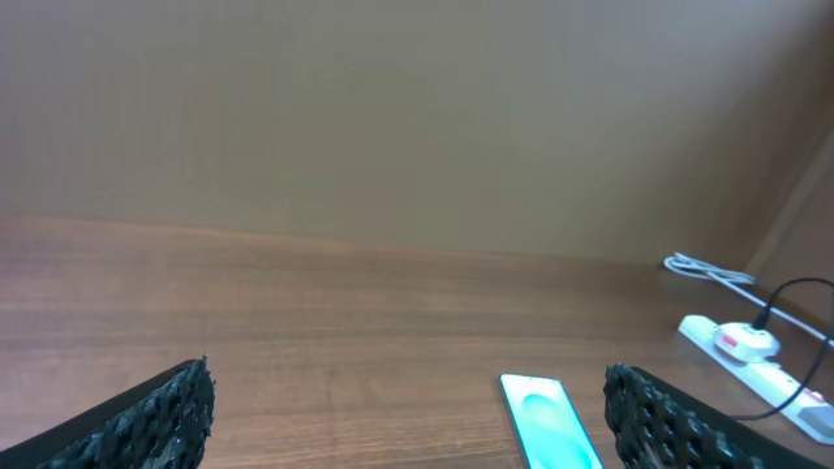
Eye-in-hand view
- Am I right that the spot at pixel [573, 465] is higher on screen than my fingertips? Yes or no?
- No.
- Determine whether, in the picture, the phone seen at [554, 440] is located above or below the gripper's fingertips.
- Below.
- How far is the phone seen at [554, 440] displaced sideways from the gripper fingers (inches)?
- 4.8in to the right.
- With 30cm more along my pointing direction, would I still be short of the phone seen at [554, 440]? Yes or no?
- No.
